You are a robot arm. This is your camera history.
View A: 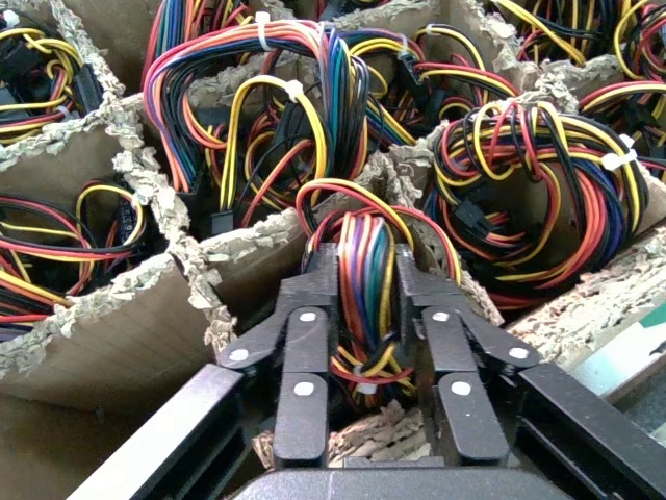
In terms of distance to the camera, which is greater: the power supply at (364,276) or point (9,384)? point (9,384)
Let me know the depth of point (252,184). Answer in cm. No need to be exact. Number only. 21
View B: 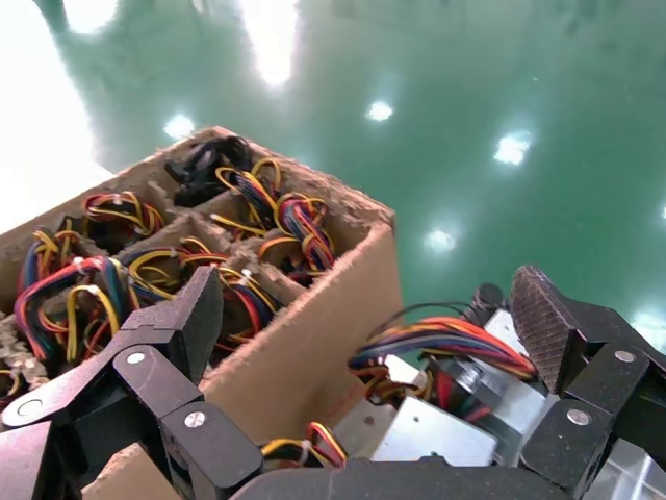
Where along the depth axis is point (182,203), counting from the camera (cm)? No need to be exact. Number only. 45
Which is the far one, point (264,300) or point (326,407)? point (326,407)
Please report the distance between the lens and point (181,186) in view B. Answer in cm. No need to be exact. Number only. 44
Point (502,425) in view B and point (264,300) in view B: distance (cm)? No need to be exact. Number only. 19
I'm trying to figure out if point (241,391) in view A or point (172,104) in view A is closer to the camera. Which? point (241,391) in view A
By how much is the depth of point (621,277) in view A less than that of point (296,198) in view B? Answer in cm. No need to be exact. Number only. 26
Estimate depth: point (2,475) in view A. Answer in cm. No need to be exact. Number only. 16
